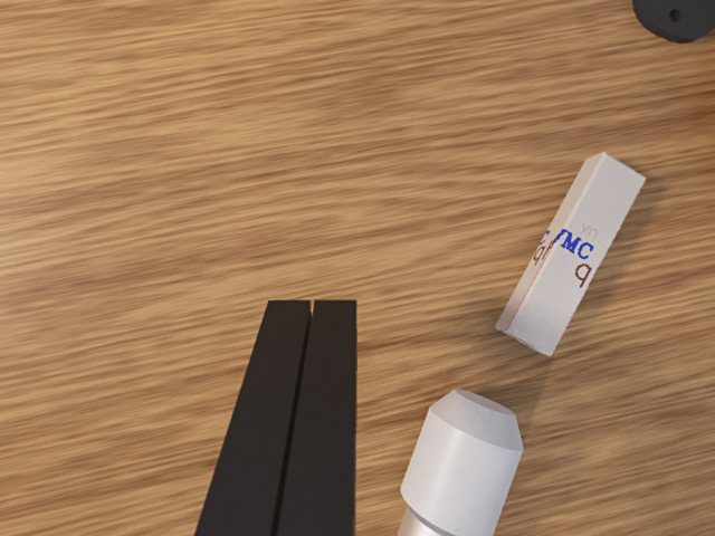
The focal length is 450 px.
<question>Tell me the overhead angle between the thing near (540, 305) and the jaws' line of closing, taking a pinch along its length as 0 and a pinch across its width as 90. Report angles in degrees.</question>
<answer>60</answer>
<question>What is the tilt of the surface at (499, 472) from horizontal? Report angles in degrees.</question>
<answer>20</answer>
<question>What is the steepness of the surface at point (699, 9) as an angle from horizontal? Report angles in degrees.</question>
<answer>0</answer>
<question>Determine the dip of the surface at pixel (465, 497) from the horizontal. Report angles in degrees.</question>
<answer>10</answer>
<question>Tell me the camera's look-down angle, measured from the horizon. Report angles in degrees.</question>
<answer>85</answer>
